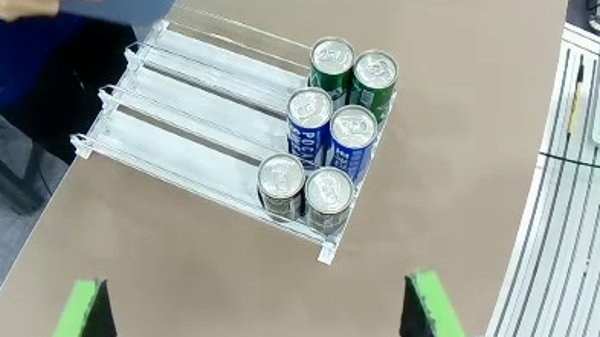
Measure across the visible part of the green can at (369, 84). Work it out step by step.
Physical size ≈ 4.8 cm
Edges: (353, 82), (394, 89)
Apparent size = √((394 - 353)² + (89 - 82)²) = 42 px
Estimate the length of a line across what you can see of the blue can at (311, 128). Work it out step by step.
Physical size ≈ 4.3 cm
Edges: (289, 128), (329, 128)
Apparent size = 329 - 289 = 40 px
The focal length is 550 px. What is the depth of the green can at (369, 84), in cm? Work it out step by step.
Distance = focal length × physical size / apparent size = 550 × 4.8 / 42 = 62.9 cm
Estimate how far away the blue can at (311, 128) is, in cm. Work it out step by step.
Distance = focal length × physical size / apparent size = 550 × 4.3 / 40 = 59.1 cm
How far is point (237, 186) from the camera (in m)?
0.709
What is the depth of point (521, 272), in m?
0.760
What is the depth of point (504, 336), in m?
0.721
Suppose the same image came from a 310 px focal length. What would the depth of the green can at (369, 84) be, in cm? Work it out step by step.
Distance = focal length × physical size / apparent size = 310 × 4.8 / 42 = 35.4 cm
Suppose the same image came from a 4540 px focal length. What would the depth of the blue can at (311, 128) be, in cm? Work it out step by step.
Distance = focal length × physical size / apparent size = 4540 × 4.3 / 40 = 488.1 cm
